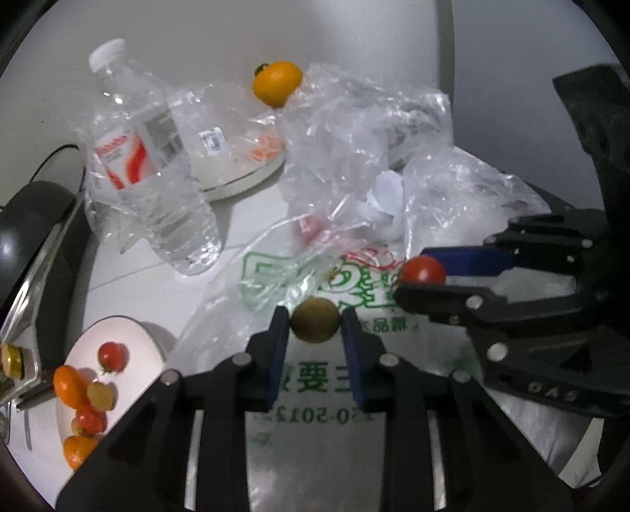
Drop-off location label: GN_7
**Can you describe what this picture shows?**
Black gripper jaws are in front of a white table holding clear plastic bags, a plastic bottle and a plate of small red and orange fruits.

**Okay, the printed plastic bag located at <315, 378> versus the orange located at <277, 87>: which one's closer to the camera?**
I'd say the printed plastic bag.

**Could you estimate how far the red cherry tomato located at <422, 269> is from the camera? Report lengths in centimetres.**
I'd say 12.2 cm.

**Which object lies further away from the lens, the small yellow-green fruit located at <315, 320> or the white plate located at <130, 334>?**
Looks like the white plate.

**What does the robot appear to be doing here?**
It seems to be picking up and sorting small fruits.

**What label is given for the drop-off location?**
GN_7

